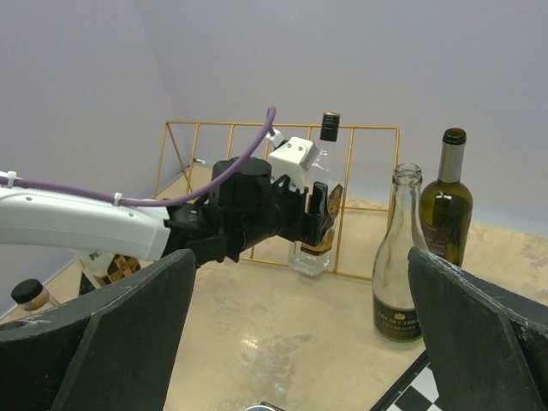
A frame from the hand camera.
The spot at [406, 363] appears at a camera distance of twenty-one inches.
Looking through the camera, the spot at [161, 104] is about forty-one inches away.
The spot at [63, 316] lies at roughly three inches from the camera.
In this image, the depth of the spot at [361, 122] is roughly thirty-one inches.
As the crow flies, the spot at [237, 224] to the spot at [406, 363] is thirteen inches.
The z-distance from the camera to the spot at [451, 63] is twenty-five inches.
